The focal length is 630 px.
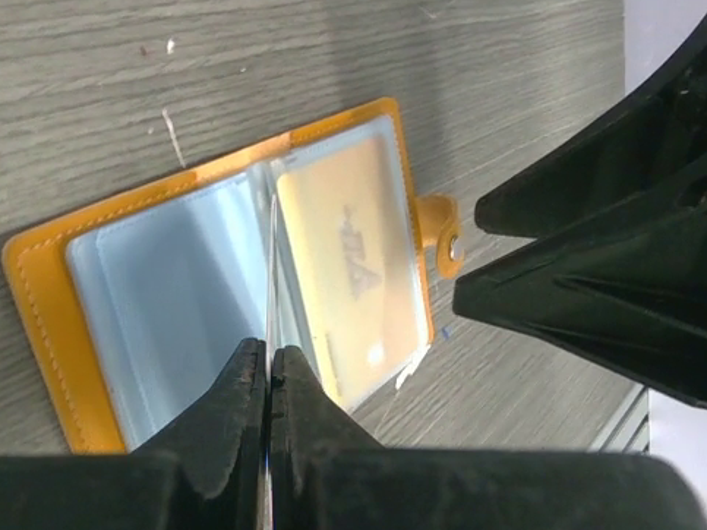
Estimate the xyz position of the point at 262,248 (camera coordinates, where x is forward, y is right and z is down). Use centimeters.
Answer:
(18.9, -2.8, -0.5)

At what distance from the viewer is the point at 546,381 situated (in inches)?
15.45

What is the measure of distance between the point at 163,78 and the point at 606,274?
0.446ft

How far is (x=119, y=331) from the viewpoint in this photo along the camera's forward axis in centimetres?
15.2

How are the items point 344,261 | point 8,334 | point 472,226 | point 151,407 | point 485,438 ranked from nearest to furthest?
point 8,334 → point 151,407 → point 344,261 → point 472,226 → point 485,438

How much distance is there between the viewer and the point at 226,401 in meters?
0.103

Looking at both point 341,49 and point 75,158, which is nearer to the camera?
point 75,158

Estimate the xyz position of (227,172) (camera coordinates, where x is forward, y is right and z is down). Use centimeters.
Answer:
(18.4, -3.7, -2.7)

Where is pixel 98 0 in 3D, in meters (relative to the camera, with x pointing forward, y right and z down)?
(0.152, -0.063, -0.066)

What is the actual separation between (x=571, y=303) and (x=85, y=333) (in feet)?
0.458

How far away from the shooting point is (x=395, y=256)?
239mm

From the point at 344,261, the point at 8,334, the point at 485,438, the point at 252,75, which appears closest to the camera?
the point at 8,334

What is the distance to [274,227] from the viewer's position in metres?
0.192

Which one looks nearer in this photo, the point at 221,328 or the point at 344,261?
the point at 221,328

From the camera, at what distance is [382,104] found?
241 mm

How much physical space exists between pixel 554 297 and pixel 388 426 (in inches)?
3.89

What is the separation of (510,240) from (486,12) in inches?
4.39

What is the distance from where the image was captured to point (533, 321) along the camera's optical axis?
0.678 ft

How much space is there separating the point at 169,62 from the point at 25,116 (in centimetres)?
4.5

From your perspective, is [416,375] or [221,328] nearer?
[221,328]

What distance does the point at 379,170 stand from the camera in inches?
8.89

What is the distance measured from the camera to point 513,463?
35 mm

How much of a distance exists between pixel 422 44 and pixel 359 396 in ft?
0.468
